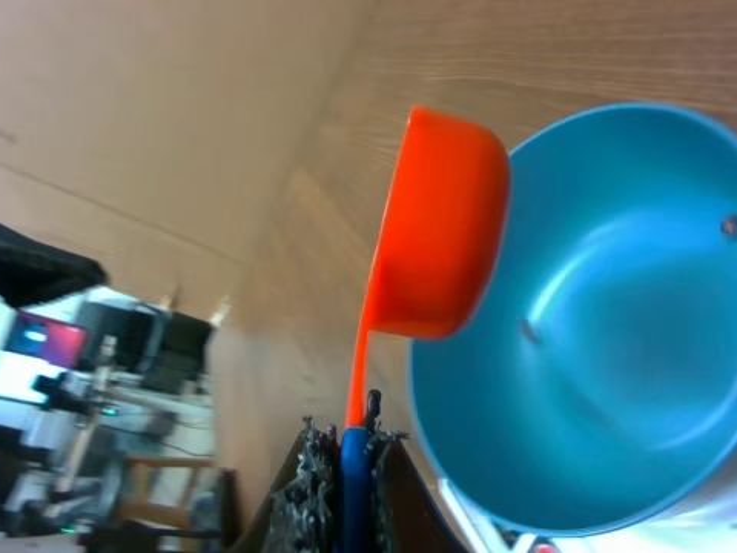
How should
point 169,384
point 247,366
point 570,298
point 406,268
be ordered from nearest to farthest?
point 406,268
point 570,298
point 247,366
point 169,384

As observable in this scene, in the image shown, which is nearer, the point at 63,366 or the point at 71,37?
the point at 71,37

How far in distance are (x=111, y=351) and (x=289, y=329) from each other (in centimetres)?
266.8

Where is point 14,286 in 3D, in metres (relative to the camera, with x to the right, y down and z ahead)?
(-0.187, 0.005, 0.260)

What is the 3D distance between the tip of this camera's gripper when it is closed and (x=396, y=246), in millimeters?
43

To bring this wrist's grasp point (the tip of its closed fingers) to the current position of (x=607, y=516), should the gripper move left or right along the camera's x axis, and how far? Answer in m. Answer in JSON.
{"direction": "right", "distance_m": 0.086}

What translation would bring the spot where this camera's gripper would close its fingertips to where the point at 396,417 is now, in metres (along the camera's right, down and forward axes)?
(0.025, 0.083, 0.323)

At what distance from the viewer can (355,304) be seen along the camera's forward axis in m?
0.548

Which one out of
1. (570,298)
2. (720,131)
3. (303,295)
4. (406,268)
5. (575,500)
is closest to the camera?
(406,268)

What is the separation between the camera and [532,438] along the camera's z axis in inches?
9.66

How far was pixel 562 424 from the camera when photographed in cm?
24.4

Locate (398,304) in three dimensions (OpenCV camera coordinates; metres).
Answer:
(0.007, 0.006, 0.111)

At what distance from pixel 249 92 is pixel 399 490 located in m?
0.907

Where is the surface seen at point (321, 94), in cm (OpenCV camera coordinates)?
(-8.6, -33.4, 91.2)

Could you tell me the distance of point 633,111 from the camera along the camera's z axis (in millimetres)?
192

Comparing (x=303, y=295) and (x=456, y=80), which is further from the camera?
(x=303, y=295)

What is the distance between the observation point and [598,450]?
0.225m

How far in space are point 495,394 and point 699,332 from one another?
0.323ft

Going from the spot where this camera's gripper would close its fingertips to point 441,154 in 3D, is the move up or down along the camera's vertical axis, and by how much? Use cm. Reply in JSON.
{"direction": "up", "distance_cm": 6.1}

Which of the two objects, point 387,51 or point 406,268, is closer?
point 406,268

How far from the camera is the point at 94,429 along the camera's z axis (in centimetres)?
261.2

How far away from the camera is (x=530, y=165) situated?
241mm

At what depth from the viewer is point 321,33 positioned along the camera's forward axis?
33.79 inches

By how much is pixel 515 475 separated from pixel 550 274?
0.358 ft

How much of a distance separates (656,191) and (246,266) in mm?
852

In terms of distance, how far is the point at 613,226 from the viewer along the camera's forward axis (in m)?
0.248

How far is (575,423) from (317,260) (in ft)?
1.599
